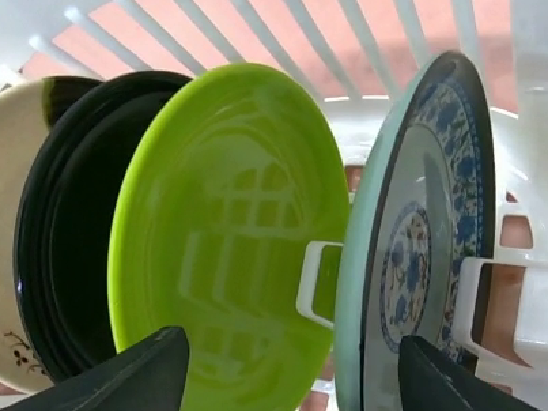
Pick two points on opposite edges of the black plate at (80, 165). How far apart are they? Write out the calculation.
True span ≈ 10.9 cm
Edges: (43, 365), (122, 77)
Span in the image = √((122 − 43)² + (365 − 77)²) = 299 px
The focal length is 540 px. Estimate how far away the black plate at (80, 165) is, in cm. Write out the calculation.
Distance = focal length × true span ÷ span in the image = 540 × 10.9 ÷ 299 = 19.7 cm
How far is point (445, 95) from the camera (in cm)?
16.6
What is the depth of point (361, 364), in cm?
12.4
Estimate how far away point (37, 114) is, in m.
0.23
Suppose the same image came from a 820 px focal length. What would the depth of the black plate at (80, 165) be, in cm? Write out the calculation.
Distance = focal length × true span ÷ span in the image = 820 × 10.9 ÷ 299 = 29.9 cm
